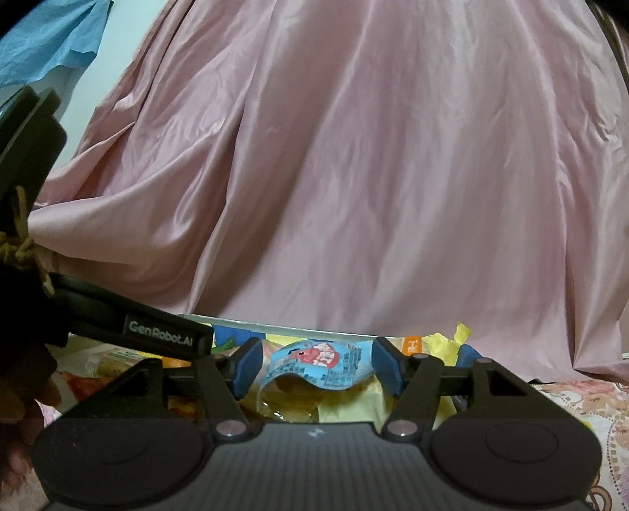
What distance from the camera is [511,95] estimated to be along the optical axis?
0.314 metres

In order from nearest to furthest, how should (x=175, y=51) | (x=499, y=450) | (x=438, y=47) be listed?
(x=499, y=450), (x=438, y=47), (x=175, y=51)

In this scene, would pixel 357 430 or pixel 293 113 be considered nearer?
pixel 357 430

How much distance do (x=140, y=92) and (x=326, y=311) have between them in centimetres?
48.3

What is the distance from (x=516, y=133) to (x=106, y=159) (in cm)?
66.2

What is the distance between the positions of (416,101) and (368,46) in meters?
0.208

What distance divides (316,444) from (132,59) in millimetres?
603

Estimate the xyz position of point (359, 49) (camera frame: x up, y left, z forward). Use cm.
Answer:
(44.0, -8.2, 44.4)

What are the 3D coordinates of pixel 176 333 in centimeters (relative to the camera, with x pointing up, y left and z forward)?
(-2.6, 6.1, 11.4)

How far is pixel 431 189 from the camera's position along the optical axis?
1.168 feet

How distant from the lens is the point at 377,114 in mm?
412

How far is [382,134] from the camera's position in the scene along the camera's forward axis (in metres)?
0.402

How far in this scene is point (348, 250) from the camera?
411 millimetres

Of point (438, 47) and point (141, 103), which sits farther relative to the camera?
point (141, 103)

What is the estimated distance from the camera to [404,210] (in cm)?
37.3

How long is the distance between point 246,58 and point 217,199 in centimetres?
28.6

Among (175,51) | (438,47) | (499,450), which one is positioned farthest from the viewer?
(175,51)

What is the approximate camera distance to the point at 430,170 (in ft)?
1.163

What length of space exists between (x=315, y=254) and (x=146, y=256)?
236 mm

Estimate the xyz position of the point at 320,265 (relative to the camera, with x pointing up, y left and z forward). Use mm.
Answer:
(12, -4, 424)

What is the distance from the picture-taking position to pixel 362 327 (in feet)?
1.311

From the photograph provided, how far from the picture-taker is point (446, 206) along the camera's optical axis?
13.95 inches

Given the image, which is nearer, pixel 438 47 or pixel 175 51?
pixel 438 47
